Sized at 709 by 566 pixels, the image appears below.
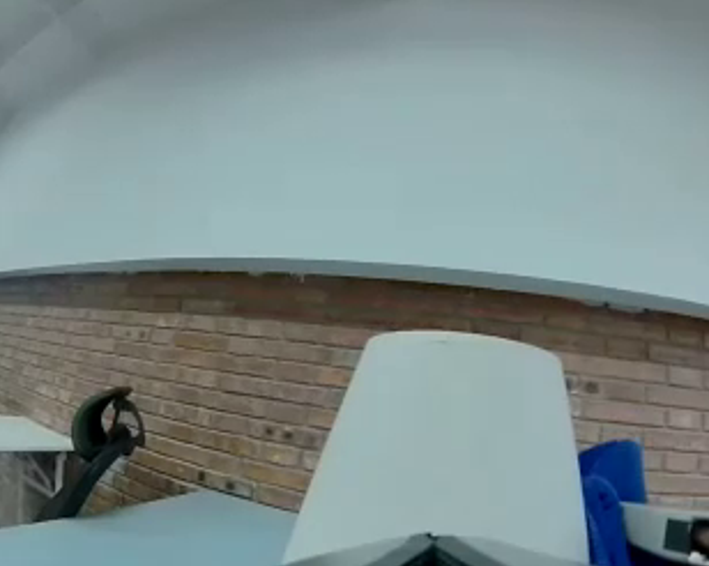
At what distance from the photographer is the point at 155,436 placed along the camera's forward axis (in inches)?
42.53

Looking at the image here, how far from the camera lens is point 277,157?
3.817ft

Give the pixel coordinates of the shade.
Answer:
(443, 449)

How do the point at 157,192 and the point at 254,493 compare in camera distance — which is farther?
the point at 157,192

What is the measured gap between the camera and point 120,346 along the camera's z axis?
128.0 centimetres

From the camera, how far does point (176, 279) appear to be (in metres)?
1.296

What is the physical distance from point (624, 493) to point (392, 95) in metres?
1.245

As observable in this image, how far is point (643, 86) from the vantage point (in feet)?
2.992

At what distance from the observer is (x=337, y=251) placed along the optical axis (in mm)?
950

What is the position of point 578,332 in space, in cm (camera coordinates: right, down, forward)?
(60.3, 11.4, 80.8)

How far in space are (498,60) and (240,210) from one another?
99.5cm

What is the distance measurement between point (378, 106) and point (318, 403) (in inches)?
37.43

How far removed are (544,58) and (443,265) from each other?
904mm

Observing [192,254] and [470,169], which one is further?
[192,254]

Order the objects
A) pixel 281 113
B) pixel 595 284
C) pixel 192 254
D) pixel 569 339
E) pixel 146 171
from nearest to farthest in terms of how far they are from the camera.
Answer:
pixel 595 284 → pixel 569 339 → pixel 192 254 → pixel 281 113 → pixel 146 171

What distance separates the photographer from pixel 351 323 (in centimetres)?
101.1

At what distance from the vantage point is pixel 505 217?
85.3 cm

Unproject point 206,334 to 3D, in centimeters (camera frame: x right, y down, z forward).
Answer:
(-50.2, 15.9, 115.8)
